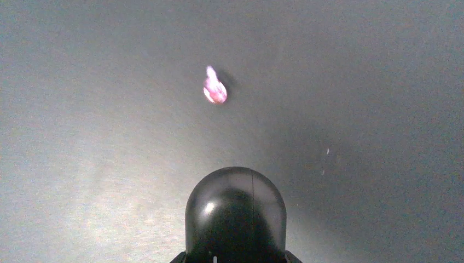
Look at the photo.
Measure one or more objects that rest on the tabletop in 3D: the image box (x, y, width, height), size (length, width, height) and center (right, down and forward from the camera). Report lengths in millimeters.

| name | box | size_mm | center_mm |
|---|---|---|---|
| pink foil-wrapped candy | [204, 66, 23, 38] | [31, 16, 16] | [-17, -37, 195] |

